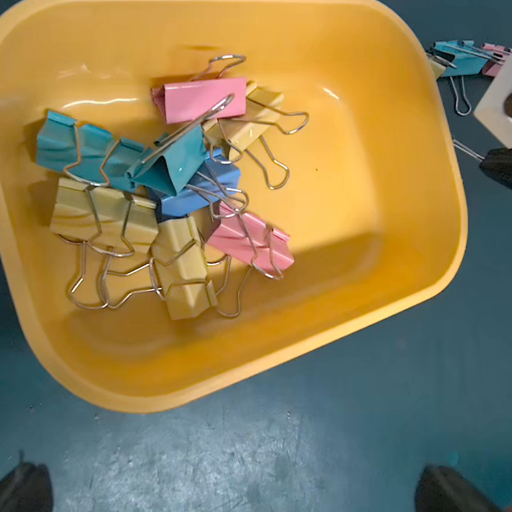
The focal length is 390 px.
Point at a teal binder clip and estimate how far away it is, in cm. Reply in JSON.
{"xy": [79, 149], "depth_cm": 19.4}
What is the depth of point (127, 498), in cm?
20.5
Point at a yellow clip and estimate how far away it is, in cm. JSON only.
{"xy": [188, 291], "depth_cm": 20.9}
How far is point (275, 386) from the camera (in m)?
0.24
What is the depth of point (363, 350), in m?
0.27
